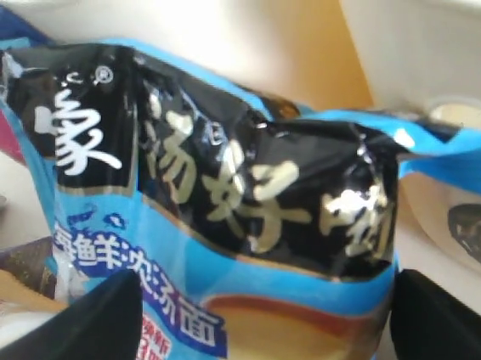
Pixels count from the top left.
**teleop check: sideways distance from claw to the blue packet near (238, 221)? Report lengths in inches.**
For the blue packet near (238, 221): 0.3 inches left.

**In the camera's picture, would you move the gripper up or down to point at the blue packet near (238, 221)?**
It has to go up to point at the blue packet near (238, 221).

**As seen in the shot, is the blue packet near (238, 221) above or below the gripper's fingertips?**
The blue packet near (238, 221) appears above the gripper's fingertips in the shot.

